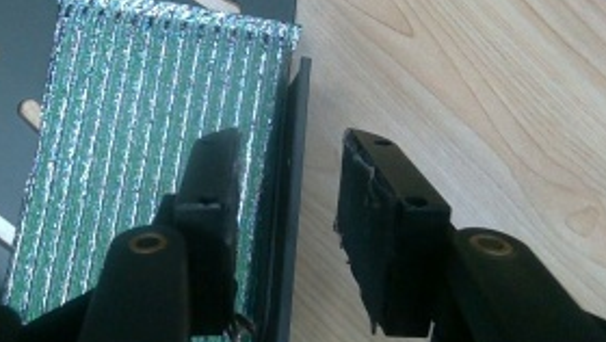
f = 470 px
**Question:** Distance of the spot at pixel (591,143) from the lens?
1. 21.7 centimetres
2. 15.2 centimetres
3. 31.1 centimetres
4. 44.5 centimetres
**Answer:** 1. 21.7 centimetres

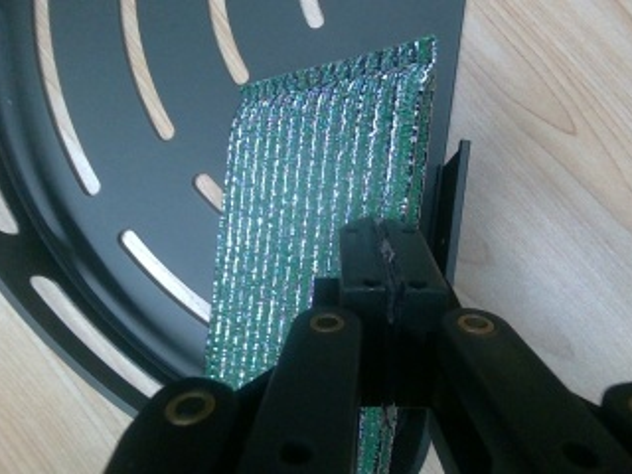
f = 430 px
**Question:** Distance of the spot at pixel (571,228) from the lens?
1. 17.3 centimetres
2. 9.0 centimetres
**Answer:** 1. 17.3 centimetres

